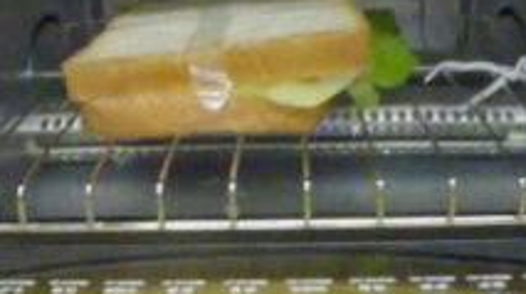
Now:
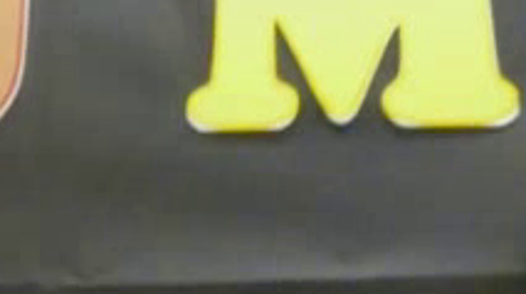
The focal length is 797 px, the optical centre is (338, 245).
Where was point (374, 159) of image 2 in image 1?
out of view
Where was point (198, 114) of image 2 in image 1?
out of view
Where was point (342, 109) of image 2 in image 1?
out of view
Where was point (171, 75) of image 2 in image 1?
out of view
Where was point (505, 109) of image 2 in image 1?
out of view
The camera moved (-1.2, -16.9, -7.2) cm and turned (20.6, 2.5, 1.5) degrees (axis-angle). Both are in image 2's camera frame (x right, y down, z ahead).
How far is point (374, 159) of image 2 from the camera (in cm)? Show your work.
In image 1: out of view, so can't triangulate
Depth ≈ 76.9 cm
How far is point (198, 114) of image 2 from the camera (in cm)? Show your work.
In image 1: out of view, so can't triangulate
Depth ≈ 75.3 cm
